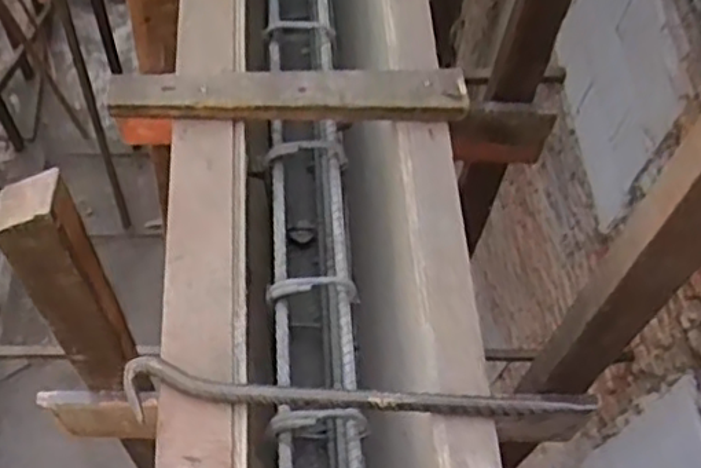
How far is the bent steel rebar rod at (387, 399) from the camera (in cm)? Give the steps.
Edge pixels: (124, 393), (591, 396)
True size ≈ 38.2 cm
Size in the image = √((591 - 124)² + (396 - 393)²) = 467 px
Focal length ≈ 770 px
Distance = focal length · true size / size in the image = 770 · 38.2 / 467 = 63.0 cm
